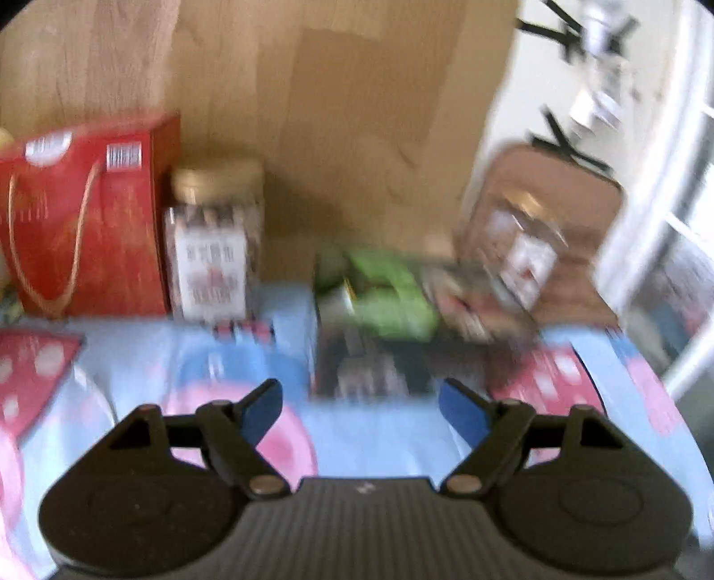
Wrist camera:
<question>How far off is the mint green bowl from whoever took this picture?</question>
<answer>mint green bowl not visible</answer>
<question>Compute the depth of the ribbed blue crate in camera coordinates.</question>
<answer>not in this picture</answer>
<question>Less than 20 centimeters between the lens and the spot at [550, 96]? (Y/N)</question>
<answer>N</answer>
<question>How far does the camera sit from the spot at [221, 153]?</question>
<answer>34.1 centimeters</answer>
